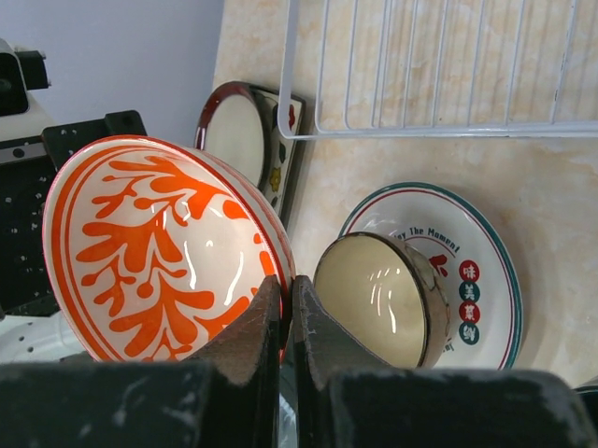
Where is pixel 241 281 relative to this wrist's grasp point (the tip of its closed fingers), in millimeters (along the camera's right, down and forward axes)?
(-23, 5, 40)

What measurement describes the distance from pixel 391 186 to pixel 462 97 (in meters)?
0.092

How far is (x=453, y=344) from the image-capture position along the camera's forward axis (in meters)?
0.331

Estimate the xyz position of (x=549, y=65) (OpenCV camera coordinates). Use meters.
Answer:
(0.173, -0.109, 0.276)

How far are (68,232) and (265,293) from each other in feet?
0.349

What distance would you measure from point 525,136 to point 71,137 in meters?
0.313

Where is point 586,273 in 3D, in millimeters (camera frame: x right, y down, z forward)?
(187, 33, 259)

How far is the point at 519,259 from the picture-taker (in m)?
0.294

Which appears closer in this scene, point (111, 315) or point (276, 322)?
point (276, 322)

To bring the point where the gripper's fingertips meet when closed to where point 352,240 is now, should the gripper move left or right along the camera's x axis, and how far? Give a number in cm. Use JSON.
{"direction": "right", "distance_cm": 4.8}

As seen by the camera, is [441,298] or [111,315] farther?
[441,298]

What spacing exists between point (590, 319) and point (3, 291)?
1.181 ft

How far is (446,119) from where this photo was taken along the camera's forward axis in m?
0.343

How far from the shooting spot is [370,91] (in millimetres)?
414

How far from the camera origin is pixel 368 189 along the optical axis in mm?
418

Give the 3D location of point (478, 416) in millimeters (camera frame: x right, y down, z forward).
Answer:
(14, 15, 31)

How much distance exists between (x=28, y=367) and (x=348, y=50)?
46.1 cm

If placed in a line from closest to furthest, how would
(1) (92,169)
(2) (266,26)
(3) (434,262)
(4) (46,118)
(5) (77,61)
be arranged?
(1) (92,169) < (4) (46,118) < (3) (434,262) < (2) (266,26) < (5) (77,61)

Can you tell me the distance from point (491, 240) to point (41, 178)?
1.000 feet

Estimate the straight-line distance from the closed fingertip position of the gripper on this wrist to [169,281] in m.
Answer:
0.075

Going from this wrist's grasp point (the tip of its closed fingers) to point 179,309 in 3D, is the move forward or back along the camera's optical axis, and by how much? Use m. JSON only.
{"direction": "forward", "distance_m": 0.046}

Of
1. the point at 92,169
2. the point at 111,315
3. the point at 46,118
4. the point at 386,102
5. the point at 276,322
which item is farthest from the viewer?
the point at 386,102

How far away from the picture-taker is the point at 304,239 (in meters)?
0.509

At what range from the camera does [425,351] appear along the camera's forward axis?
0.276 m

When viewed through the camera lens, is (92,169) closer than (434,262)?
Yes

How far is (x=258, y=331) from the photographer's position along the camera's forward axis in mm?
91

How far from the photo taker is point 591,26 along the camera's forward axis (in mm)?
256
